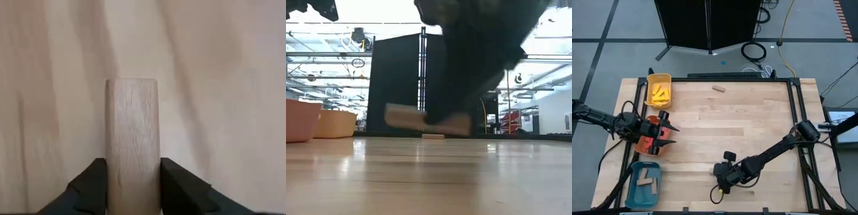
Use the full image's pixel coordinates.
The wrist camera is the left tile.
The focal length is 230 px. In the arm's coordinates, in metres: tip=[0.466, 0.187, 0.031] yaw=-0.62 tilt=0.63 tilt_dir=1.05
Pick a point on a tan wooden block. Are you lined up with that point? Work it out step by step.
Tan wooden block: at (132, 162)
Spot straight below the gripper: (132, 166)
Error right in the image ≈ 0.000 m
Error up in the image ≈ 0.000 m
Image right, in the arm's axes = (cos(yaw), sin(yaw)) = (cos(-0.62), sin(-0.62)) = (0.814, -0.581)
Image up, in the arm's axes = (-sin(yaw), cos(yaw)) = (0.581, 0.814)
Move = error right × image right + error up × image up = 0.000 × (0.814, -0.581) + 0.000 × (0.581, 0.814) = (0.000, 0.000) m
Target = tip + move = (0.466, 0.187) + (0.000, 0.000) = (0.466, 0.187) m
Length of the move = √(0.000² + 0.000²) = 0.000 m
Lined up (within 0.02 m)? 0.000 < 0.02, so yes
